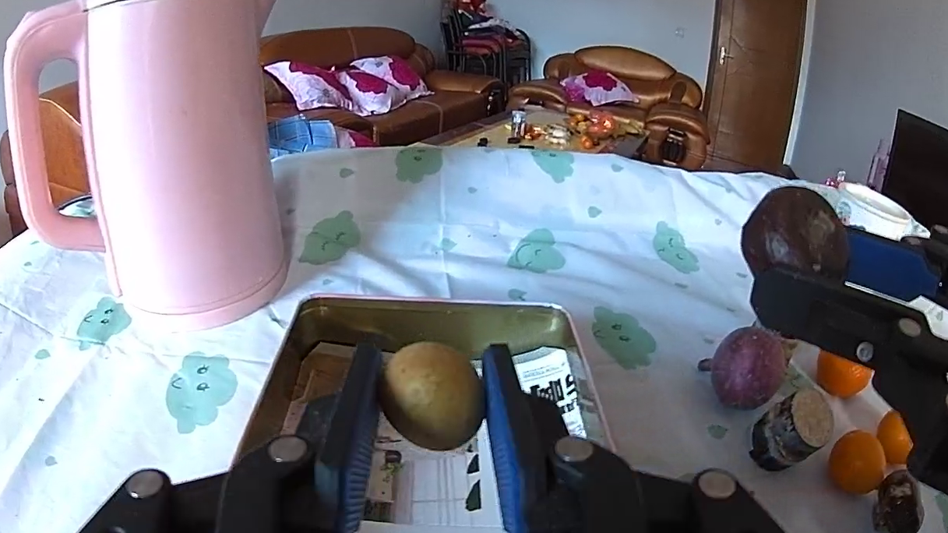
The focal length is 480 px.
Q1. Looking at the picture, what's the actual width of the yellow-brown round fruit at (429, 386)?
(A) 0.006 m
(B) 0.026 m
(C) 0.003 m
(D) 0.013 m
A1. (B)

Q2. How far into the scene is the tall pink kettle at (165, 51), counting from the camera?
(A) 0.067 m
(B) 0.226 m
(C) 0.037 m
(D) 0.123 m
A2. (B)

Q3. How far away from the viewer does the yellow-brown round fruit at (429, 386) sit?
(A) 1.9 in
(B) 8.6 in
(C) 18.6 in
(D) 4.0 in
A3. (D)

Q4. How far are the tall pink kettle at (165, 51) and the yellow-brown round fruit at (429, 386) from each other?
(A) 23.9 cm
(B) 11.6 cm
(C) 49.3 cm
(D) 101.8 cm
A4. (A)

